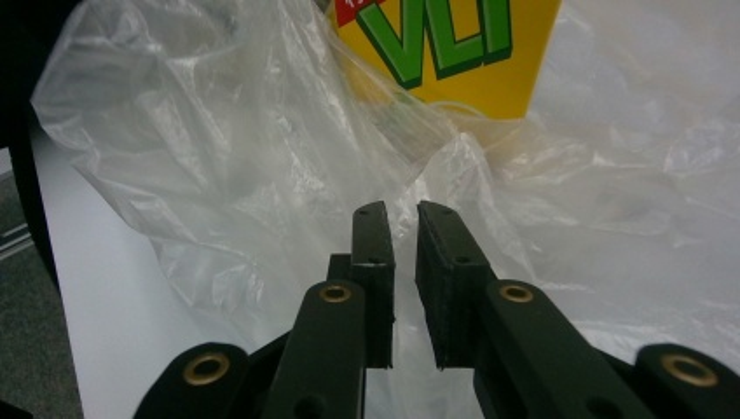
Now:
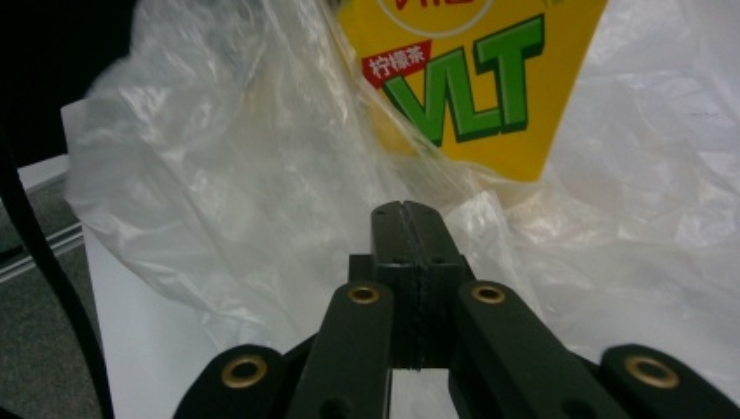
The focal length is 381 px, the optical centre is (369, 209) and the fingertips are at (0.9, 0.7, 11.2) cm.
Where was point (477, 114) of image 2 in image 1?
[458, 43]
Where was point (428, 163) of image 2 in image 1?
[404, 110]
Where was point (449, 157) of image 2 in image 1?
[426, 102]
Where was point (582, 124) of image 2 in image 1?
[568, 68]
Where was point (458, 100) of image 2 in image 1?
[437, 28]
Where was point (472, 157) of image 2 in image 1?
[452, 95]
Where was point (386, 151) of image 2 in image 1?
[361, 98]
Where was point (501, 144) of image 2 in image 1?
[484, 75]
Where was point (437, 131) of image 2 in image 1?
[416, 68]
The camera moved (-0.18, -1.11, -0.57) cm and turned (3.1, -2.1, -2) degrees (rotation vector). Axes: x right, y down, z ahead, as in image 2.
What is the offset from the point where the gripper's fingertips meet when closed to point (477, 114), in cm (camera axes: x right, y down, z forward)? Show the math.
In image 1: (458, 43)
Lens distortion: small
Without the rotation = (458, 43) rotated by (-3.1, 2.1, 2) degrees = (476, 69)
Parallax in y = 69 - 114 = -45 px
Pixels from centre = 69 - 209 = -140 px
Depth = (focal length × move down - pixels from centre × move ahead) / parallax = (381 × (-1.11) - (-140) × (-0.57)) / (-45) = (-422.91 - 79.8) / (-45) = -502.71 / (-45) = 11.2 cm
Right of the camera = (x - centre x) × depth / focal length = (477 - 369) × 11.2 / 381 = 3.2 cm
Down from the camera = (y - centre y) × depth / focal length = (114 - 209) × 11.2 / 381 = -2.8 cm
From the fingertips = (right, down, depth) - fingertips = (3.2, -2.8, 11.2) - (0.9, 0.7, 11.2) = (2.3, -3.5, 0.0) cm
Would the fingertips close on that exact spot? no
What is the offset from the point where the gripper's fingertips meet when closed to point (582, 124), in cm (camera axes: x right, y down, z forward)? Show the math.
In image 1: (568, 68)
Lens distortion: small
Without the rotation = (568, 68) rotated by (-3.1, 2.1, 2) degrees = (587, 96)
Parallax in y = 96 - 124 = -28 px
Pixels from centre = 96 - 209 = -113 px
Depth = (focal length × move down - pixels from centre × move ahead) / parallax = (381 × (-1.11) - (-113) × (-0.57)) / (-28) = (-422.91 - 64.41) / (-28) = -487.32 / (-28) = 17.4 cm
Right of the camera = (x - centre x) × depth / focal length = (582 - 369) × 17.4 / 381 = 9.7 cm
Down from the camera = (y - centre y) × depth / focal length = (124 - 209) × 17.4 / 381 = -3.9 cm
From the fingertips = (right, down, depth) - fingertips = (9.7, -3.9, 17.4) - (0.9, 0.7, 11.2) = (8.8, -4.6, 6.2) cm
Would the fingertips close on that exact spot? no
